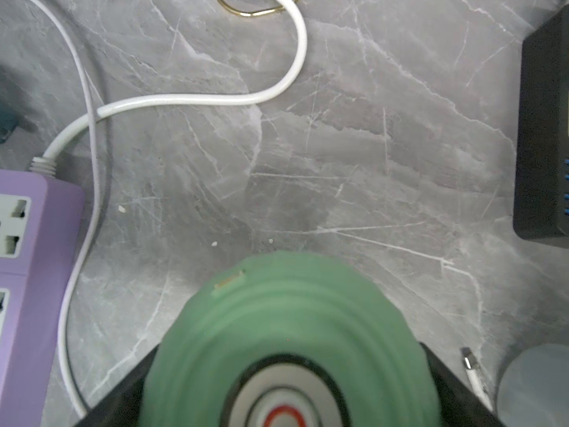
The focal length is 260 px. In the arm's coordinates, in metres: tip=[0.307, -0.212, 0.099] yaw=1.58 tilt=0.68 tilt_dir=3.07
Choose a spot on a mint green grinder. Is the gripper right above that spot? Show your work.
Mint green grinder: at (291, 355)
Where the gripper would land: (296, 356)
Error right in the image ≈ -0.003 m
Error up in the image ≈ 0.010 m
Image right, in the arm's axes = (cos(yaw), sin(yaw)) = (cos(1.58), sin(1.58)) = (-0.009, 1.000)
Image up, in the arm's axes = (-sin(yaw), cos(yaw)) = (-1.000, -0.009)
Move = error right × image right + error up × image up = -0.003 × (-0.009, 1.000) + 0.010 × (-1.000, -0.009) = (-0.010, -0.003) m
Goal = tip + move = (0.307, -0.212) + (-0.010, -0.003) = (0.297, -0.215) m
Length of the move = √((-0.010)² + (-0.003)²) = 0.010 m
Lined up (within 0.02 m)? 0.010 < 0.02, so yes
